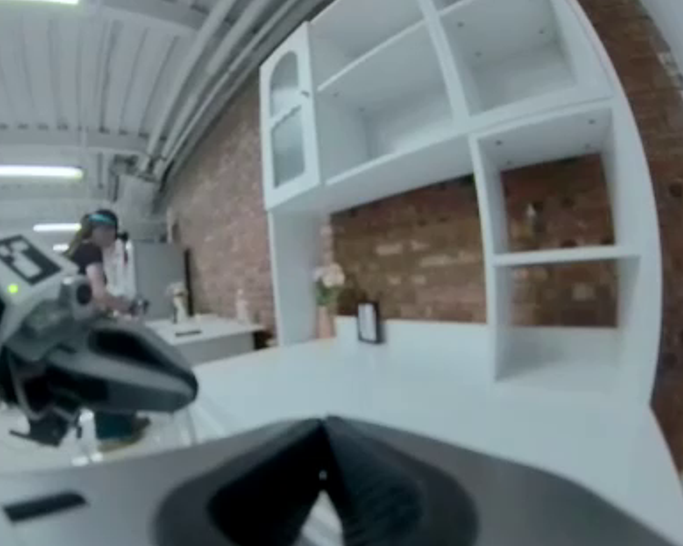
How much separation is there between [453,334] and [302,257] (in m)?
0.604

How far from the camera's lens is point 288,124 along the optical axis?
2.791ft

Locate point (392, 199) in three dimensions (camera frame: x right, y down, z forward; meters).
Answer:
(0.184, -0.263, 0.936)

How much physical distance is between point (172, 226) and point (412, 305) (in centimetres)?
315.0

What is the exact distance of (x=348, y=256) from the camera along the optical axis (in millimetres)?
1086

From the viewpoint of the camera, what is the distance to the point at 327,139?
76.4 cm

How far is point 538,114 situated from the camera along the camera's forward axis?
378mm

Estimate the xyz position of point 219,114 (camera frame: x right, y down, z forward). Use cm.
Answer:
(-102.1, -137.7, 197.8)

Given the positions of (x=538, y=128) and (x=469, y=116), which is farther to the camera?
(x=469, y=116)

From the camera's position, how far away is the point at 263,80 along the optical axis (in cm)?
91.8

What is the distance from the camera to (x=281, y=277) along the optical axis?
943mm

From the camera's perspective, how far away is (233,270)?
5.998 feet

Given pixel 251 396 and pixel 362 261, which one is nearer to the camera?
pixel 251 396

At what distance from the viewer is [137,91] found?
6.010ft

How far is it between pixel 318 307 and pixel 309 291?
75 millimetres

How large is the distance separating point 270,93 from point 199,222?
1.771 m

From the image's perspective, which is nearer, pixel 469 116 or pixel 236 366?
pixel 469 116

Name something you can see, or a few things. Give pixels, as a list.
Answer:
- shelves [547, 112]
